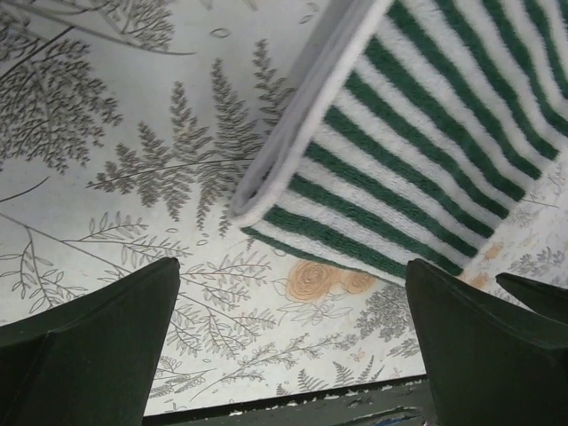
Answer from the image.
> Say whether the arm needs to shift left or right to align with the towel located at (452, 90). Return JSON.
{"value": "right"}
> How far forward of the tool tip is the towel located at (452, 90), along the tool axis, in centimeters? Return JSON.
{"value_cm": 8.6}
